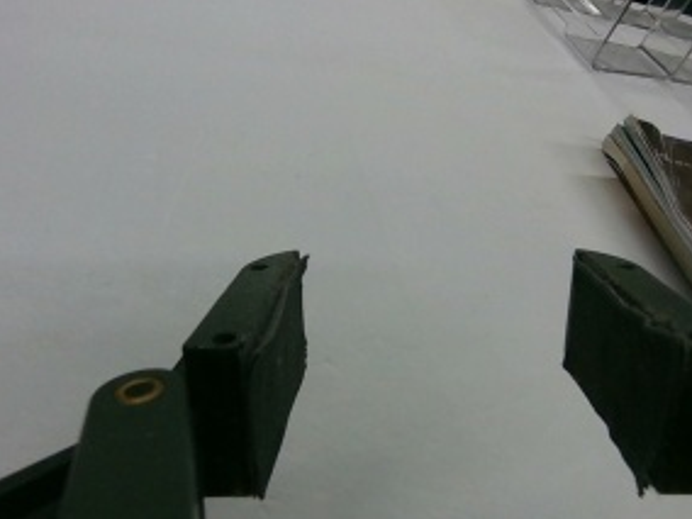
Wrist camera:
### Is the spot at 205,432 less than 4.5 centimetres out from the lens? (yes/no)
no

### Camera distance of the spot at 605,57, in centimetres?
In this image, the depth of the spot at 605,57 is roughly 38.3 centimetres.

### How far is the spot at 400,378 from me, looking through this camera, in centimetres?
The camera is separated from the spot at 400,378 by 16.9 centimetres.

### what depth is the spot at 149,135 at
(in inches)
Measured from the camera, the spot at 149,135 is 8.3 inches away.

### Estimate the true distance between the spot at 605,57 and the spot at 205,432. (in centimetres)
The estimated distance from the spot at 205,432 to the spot at 605,57 is 41.8 centimetres.

